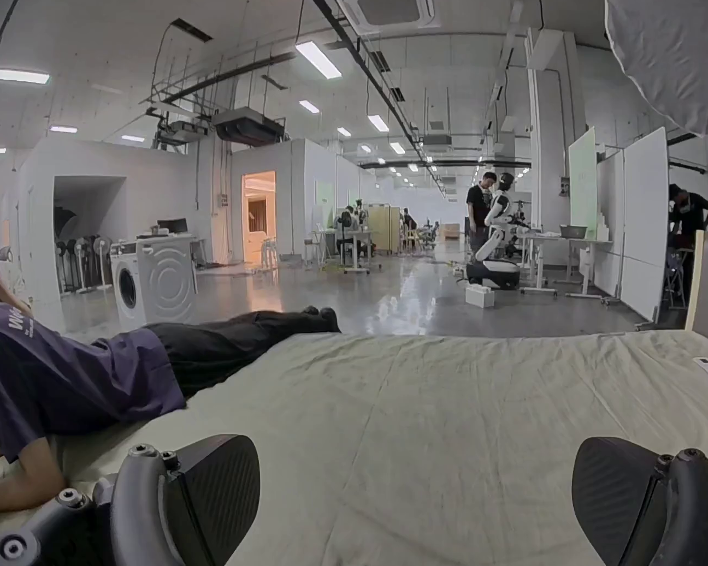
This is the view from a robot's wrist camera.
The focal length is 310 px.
As seen in the photo, which lies farther from the camera: pixel (172,279) or pixel (322,91)?
Answer: Pixel (322,91) sits farther back.
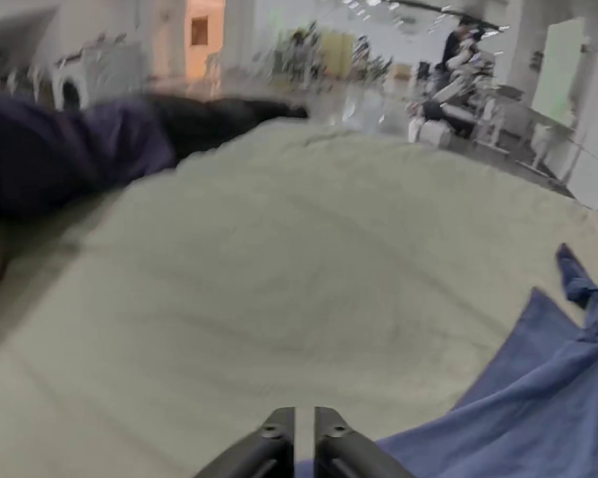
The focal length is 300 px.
As seen in the photo, which lies farther from the camera: pixel (301,113) or pixel (270,311)?
Answer: Pixel (301,113) sits farther back.
